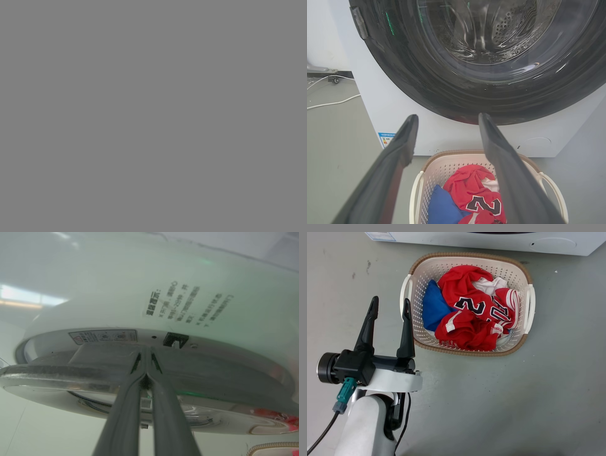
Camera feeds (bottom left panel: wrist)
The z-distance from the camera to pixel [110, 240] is 6.8 centimetres.
